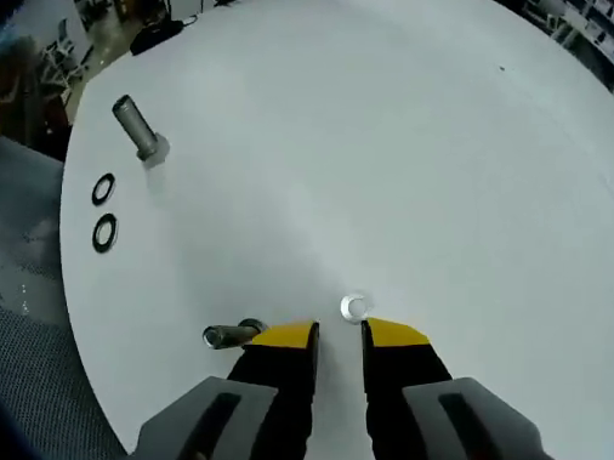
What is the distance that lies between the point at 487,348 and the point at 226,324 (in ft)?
0.56

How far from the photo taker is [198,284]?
0.16 m

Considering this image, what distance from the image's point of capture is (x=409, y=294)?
14.6 cm

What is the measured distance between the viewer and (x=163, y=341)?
144 millimetres

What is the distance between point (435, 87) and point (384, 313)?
231 millimetres

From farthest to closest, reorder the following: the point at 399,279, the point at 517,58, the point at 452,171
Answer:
the point at 517,58 > the point at 452,171 > the point at 399,279

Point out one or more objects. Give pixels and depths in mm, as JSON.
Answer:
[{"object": "table", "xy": [433, 136], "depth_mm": 190}]

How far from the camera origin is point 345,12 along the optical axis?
303mm

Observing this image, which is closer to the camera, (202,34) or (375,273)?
(375,273)

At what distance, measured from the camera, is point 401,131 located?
19.4cm

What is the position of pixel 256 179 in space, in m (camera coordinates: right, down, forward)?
(-0.037, -0.037, 0.185)

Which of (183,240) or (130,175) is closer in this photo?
(183,240)

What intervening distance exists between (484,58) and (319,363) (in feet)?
1.41

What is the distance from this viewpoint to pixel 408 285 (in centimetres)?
14.8

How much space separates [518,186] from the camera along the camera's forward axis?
0.17 metres

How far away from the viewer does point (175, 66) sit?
269mm

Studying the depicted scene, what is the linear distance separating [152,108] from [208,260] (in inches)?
8.18

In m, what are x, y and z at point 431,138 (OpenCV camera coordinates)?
(0.105, -0.077, 0.190)
